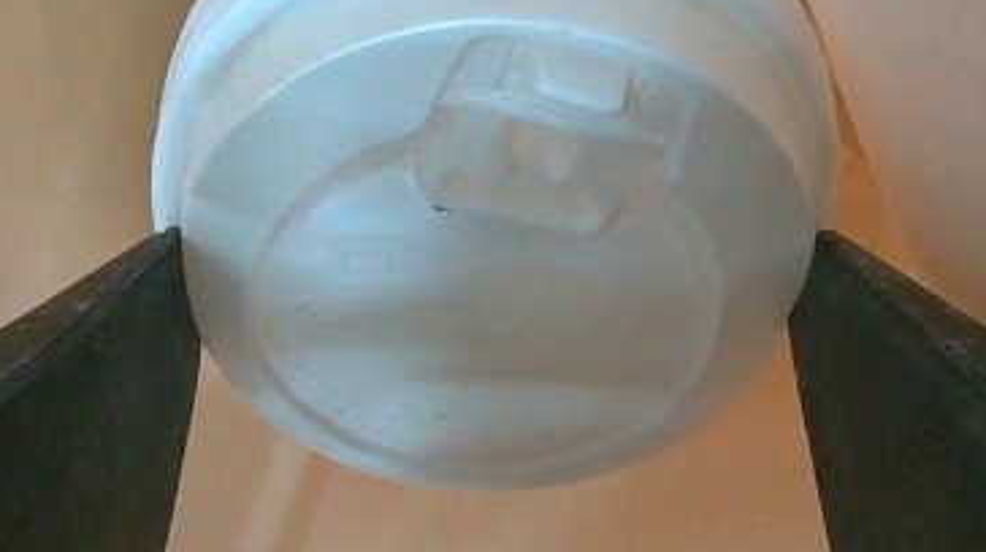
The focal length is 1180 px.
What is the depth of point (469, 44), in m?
0.121
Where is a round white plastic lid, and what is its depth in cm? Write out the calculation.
Position in the image: (494, 142)
Opposite edges: (155, 174), (832, 174)
Size in the image = 832 − 155 = 677 px
True size ≈ 7.9 cm
Depth = focal length × true size ÷ size in the image = 1180 × 7.9 ÷ 677 = 13.8 cm
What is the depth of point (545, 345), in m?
0.143
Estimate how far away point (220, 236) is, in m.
0.136
